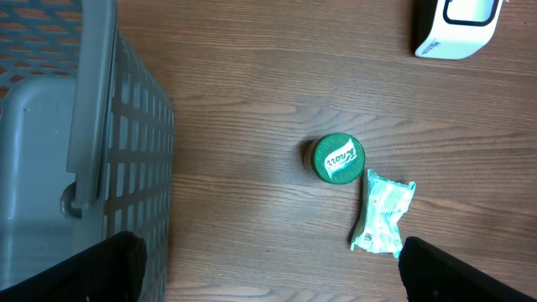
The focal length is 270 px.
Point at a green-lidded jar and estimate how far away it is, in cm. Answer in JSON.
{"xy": [334, 156], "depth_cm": 33.6}
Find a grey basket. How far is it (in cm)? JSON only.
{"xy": [86, 110], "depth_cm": 14.8}
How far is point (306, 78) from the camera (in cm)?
43.0
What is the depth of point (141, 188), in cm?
25.0
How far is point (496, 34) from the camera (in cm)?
44.2
